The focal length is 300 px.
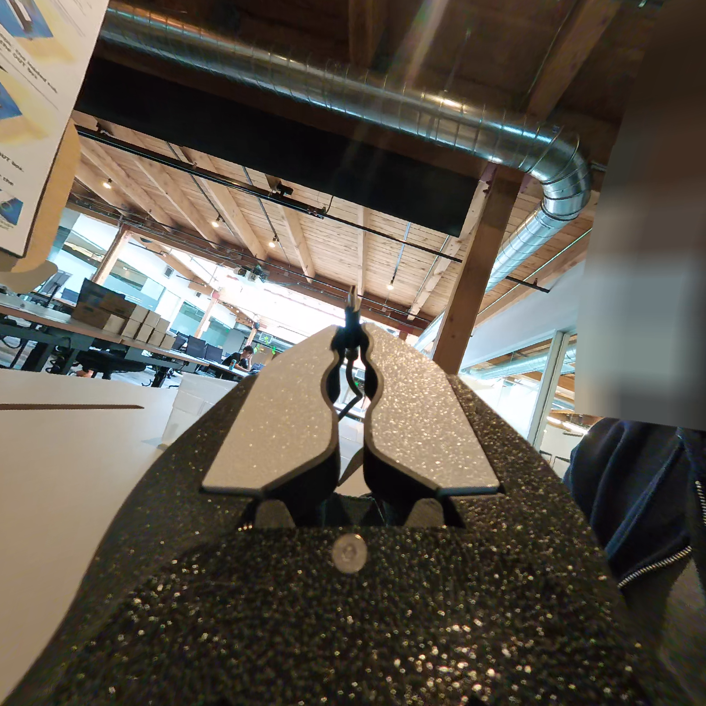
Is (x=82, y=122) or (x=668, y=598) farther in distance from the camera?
(x=82, y=122)

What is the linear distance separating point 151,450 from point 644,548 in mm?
538

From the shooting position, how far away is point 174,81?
2.504m

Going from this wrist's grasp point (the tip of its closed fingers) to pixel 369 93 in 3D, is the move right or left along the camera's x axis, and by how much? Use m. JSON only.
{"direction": "right", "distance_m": 0.102}

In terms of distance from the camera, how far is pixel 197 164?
420.6 cm

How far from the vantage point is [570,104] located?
2.106m

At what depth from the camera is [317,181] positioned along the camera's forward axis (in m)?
2.325

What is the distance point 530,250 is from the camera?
2436 mm

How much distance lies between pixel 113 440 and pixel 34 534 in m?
0.204

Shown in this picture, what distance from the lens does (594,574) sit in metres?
0.050

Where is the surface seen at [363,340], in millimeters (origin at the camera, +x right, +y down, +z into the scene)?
(4, -5, 119)

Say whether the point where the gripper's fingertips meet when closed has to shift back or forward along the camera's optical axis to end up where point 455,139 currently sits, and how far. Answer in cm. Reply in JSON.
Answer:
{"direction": "forward", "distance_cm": 167.5}

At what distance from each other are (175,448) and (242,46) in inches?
107.22

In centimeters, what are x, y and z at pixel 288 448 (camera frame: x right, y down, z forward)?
(-1.5, 2.3, 7.1)

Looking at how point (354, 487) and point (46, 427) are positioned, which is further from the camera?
point (46, 427)

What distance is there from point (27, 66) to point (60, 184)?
4.73 inches

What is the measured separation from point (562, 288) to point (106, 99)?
15.316ft

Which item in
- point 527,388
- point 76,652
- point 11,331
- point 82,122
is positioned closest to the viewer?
point 76,652

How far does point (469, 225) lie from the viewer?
3234 mm

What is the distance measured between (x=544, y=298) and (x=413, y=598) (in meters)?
4.295

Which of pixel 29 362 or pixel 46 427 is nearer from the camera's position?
pixel 46 427

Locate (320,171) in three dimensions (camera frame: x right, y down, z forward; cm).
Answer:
(-26.0, -143.0, 233.8)

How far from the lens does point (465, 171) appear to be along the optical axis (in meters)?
2.301

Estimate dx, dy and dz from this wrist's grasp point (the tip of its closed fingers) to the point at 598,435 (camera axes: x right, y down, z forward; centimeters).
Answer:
(31.1, 11.6, 23.2)

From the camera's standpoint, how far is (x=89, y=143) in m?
4.817

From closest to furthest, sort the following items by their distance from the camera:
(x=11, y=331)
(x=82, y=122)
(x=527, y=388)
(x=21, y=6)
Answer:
(x=21, y=6) → (x=11, y=331) → (x=527, y=388) → (x=82, y=122)

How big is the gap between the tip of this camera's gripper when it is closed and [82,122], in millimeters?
6576
